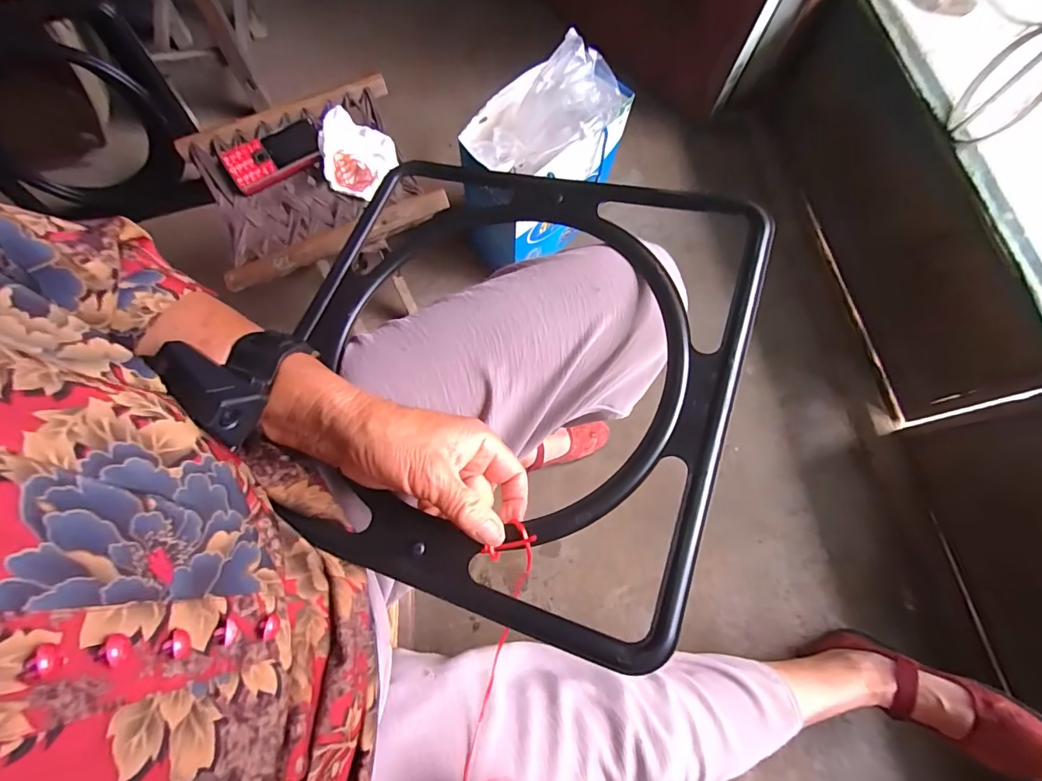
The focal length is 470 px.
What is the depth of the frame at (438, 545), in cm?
34.5
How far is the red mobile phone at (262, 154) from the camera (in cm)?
60.3
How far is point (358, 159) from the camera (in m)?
0.59
